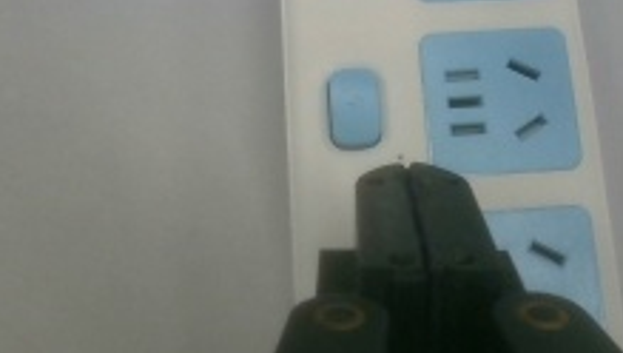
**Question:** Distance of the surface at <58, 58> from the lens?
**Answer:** The photo places the surface at <58, 58> at a depth of 17.5 cm.

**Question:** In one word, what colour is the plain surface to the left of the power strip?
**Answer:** Grey

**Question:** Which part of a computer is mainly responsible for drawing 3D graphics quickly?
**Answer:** The graphics processor (GPU)

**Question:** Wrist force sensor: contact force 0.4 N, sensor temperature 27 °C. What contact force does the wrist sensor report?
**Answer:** The wrist sensor reports a contact force of 0.4 N.

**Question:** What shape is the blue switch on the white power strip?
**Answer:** It is a rectangle with rounded corners.

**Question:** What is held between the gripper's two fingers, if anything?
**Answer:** Nothing at all

